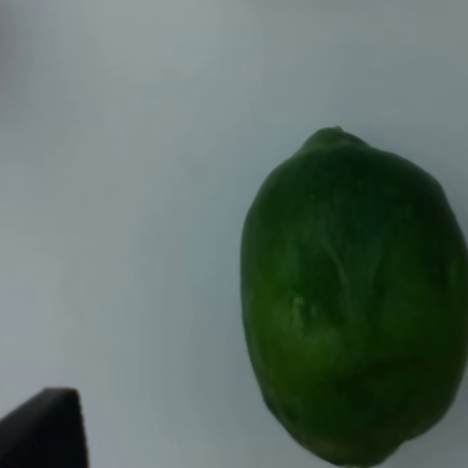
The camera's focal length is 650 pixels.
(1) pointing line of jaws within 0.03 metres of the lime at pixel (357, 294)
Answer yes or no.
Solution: yes
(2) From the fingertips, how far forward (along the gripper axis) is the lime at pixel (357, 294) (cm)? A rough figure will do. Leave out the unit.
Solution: 3
